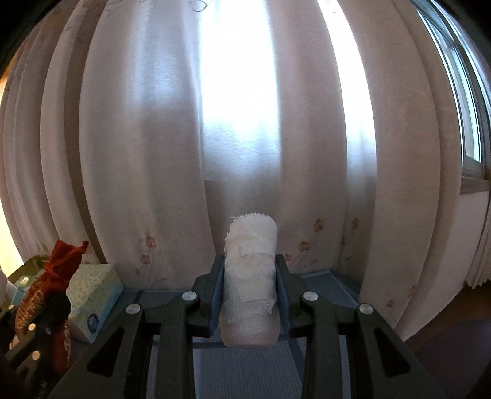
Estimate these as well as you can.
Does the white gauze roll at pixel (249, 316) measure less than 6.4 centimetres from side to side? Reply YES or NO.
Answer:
YES
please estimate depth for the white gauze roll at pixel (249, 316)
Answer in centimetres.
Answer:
8.4 centimetres
